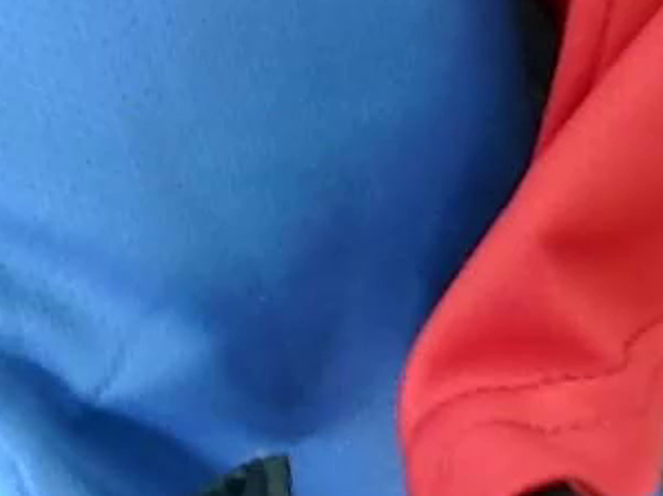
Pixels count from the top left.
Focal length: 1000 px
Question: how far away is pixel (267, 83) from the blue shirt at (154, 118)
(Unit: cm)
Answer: Roughly 1.4 cm.

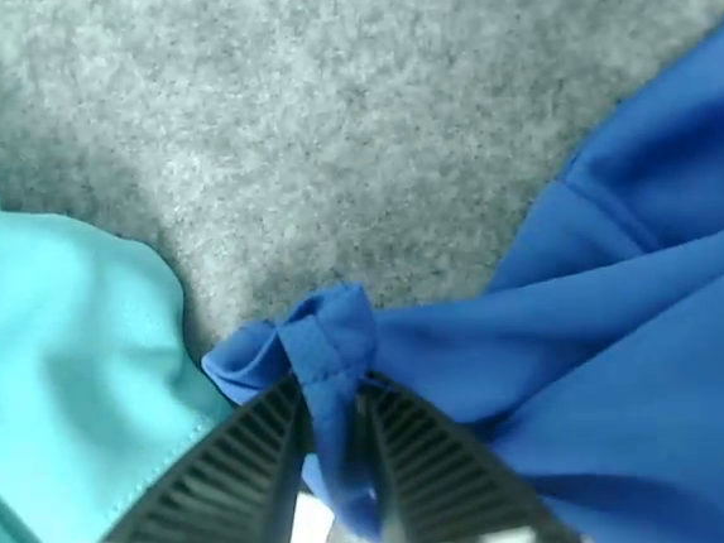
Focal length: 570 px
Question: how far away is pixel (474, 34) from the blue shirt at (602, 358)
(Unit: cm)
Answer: Roughly 7.8 cm.

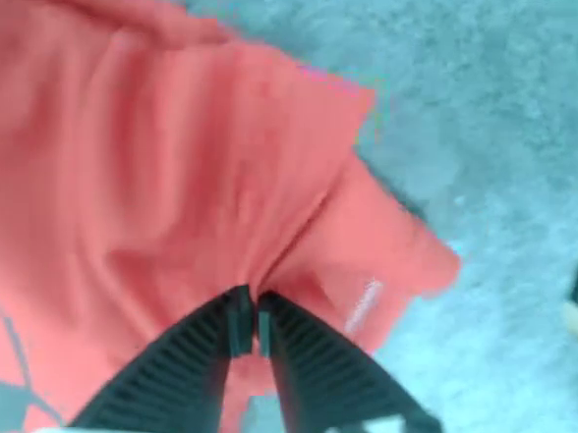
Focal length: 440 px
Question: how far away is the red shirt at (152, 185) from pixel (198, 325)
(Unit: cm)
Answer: Roughly 4.9 cm.

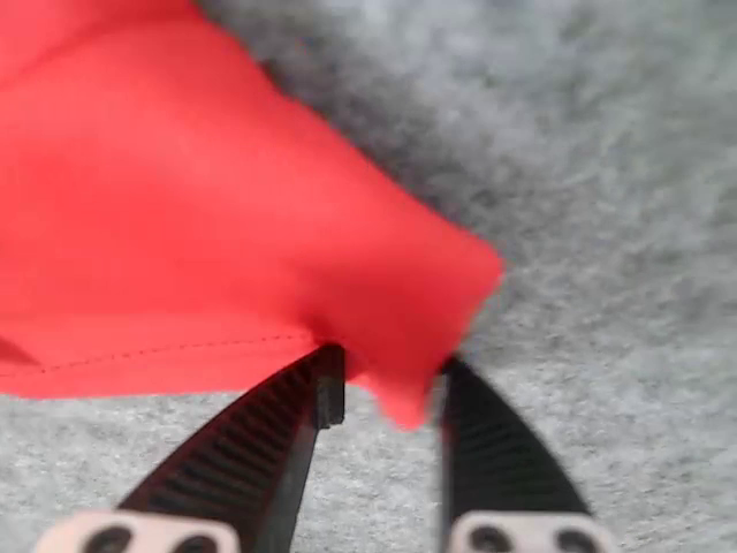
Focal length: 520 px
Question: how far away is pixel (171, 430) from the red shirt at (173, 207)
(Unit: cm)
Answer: Roughly 7.9 cm.

